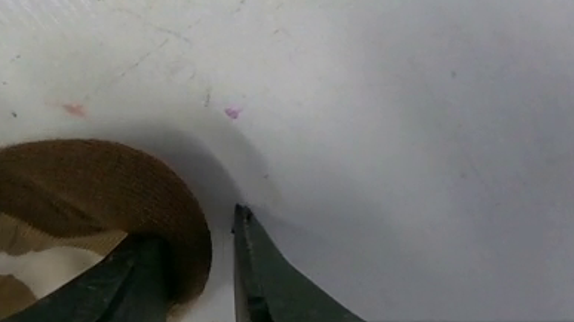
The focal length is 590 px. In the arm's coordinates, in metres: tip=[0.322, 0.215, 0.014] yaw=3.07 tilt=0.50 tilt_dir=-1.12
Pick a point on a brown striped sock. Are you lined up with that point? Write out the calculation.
Brown striped sock: pixel (5, 224)
Where the gripper would land: (201, 223)
Gap right in the image ≈ -0.051 m
Gap up in the image ≈ -0.002 m
Image right, in the arm's axes = (cos(yaw), sin(yaw)) = (cos(3.07), sin(3.07)) = (-0.997, 0.072)
Image up, in the arm's axes = (-sin(yaw), cos(yaw)) = (-0.072, -0.997)
Move = gap right · image right + gap up · image up = -0.051 · (-0.997, 0.072) + (-0.002) · (-0.072, -0.997) = (0.051, -0.002) m
Target = tip + move = (0.322, 0.215) + (0.051, -0.002) = (0.373, 0.213) m
Distance to move = √(0.051² + (-0.002)²) = 0.051 m
Lined up (within 0.02 m)? 0.051 ≥ 0.02, so no
